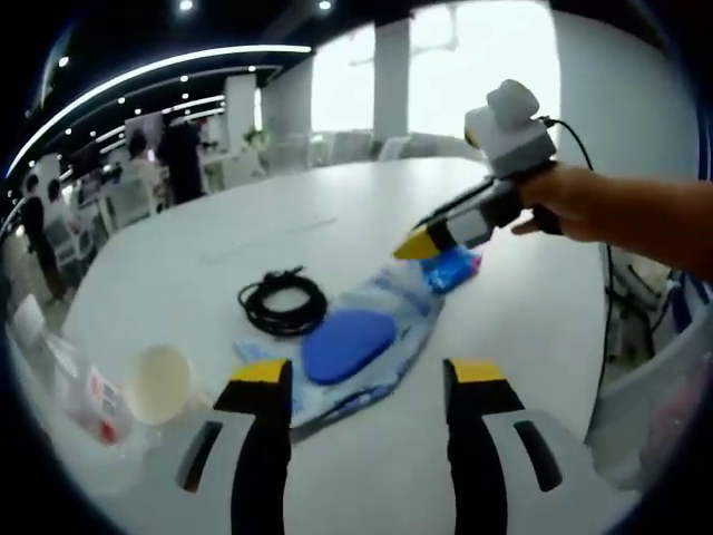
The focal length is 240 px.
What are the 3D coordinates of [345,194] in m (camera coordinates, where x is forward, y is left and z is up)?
(0.697, 0.062, 0.203)

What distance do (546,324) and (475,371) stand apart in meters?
0.255

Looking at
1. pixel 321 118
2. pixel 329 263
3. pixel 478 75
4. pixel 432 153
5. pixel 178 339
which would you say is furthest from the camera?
pixel 321 118

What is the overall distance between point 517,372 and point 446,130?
8.778ft

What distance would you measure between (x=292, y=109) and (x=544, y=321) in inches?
219.01

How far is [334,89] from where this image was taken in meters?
3.229

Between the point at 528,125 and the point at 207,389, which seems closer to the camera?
the point at 528,125

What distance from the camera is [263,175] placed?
2.486 metres

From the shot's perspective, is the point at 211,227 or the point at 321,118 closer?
the point at 211,227

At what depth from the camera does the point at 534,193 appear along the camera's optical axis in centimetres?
15.0

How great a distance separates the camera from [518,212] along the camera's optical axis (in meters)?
0.164

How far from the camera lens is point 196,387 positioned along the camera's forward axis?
111 millimetres

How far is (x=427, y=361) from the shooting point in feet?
0.724

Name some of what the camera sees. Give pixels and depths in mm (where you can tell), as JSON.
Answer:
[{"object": "blue disc", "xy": [348, 343], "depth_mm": 228}, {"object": "coiled black cable", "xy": [283, 302]}, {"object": "cup", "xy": [163, 382]}, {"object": "bottle", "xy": [84, 392]}, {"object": "white table", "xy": [368, 212], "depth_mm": 566}, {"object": "small blue packet", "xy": [455, 268], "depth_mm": 337}]

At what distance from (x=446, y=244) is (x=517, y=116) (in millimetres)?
131

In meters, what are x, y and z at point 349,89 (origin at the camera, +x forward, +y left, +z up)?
(3.030, 0.271, 2.721)

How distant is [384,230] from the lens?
481 mm

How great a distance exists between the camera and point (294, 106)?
4.146 m
